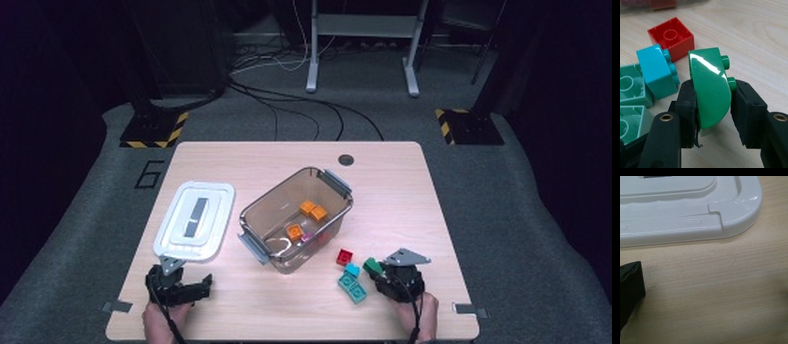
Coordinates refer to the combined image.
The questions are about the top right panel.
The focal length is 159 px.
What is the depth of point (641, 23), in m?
0.185
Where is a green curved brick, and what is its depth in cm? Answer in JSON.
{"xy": [710, 90], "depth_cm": 8.4}
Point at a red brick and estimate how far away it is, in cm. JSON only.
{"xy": [671, 35], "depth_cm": 15.1}
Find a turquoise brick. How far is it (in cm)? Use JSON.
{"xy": [656, 71], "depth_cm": 11.5}
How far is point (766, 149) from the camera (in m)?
0.069
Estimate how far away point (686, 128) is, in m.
0.073
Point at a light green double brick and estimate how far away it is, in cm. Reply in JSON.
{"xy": [622, 104], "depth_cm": 11.8}
